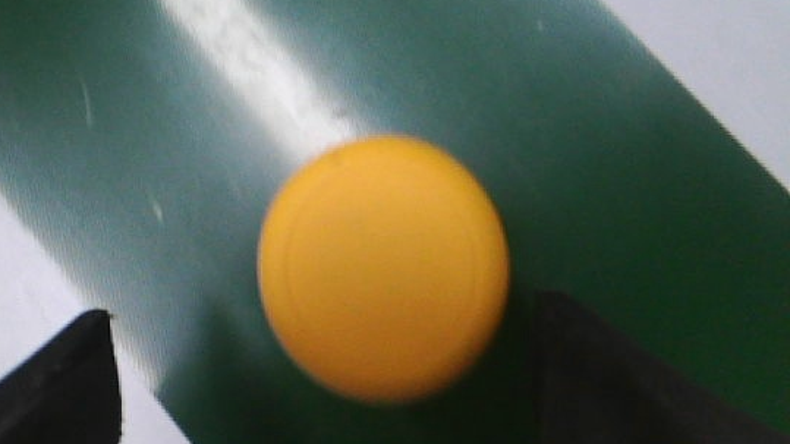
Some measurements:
To land the fingertips on the yellow button located at (384,261), translate the gripper 1 centimetre to the right, 2 centimetres up and 0 centimetres back.
